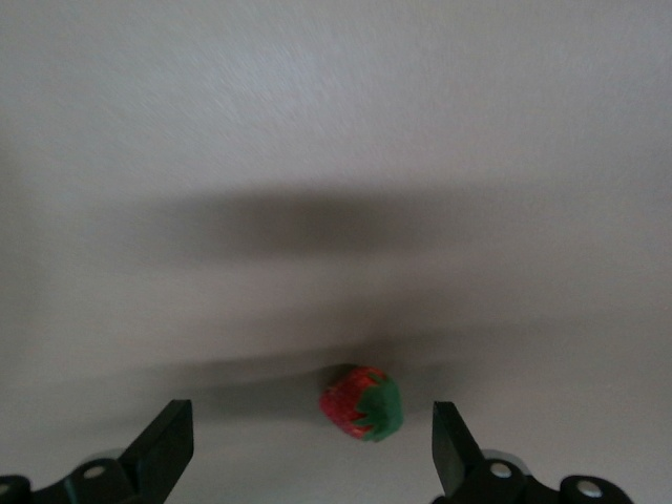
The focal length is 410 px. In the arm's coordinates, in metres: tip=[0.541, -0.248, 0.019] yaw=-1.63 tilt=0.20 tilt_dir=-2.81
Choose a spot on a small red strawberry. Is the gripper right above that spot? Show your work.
Small red strawberry: pixel (362, 403)
Where the gripper would land: (312, 378)
Offset right in the image: about 0.020 m
Offset up in the image: about 0.000 m
Image right, in the arm's axes = (cos(yaw), sin(yaw)) = (cos(-1.63), sin(-1.63)) = (-0.059, -0.998)
Image up, in the arm's axes = (-sin(yaw), cos(yaw)) = (0.998, -0.059)
Move = offset right * image right + offset up * image up = 0.020 * (-0.059, -0.998) + 0.000 * (0.998, -0.059) = (-0.001, -0.020) m
New position = tip + move = (0.541, -0.248) + (-0.001, -0.020) = (0.540, -0.268) m
Distance to move = sqrt((-0.001)^2 + (-0.020)^2) = 0.02002 m
Lined up (within 0.02 m)? 0.02002 >= 0.02, so no
